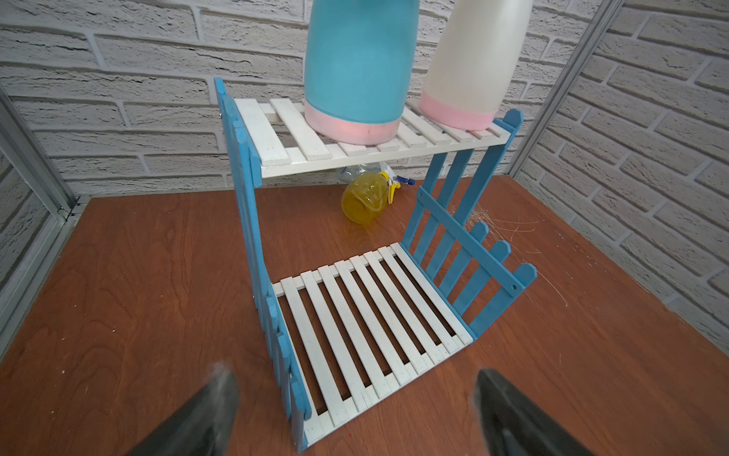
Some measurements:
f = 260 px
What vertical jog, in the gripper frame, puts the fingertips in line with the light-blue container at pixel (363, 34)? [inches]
Up by 4.7 inches.

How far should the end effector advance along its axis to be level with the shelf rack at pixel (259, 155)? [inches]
4.4 inches.

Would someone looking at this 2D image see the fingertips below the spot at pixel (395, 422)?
No.

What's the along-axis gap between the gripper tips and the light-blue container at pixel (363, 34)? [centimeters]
12.9 centimeters.

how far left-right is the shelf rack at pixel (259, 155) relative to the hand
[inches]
Left by 2.6 inches.

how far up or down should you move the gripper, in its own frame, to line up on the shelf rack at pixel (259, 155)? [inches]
Up by 2.2 inches.

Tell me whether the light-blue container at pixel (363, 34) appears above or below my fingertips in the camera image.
Above.

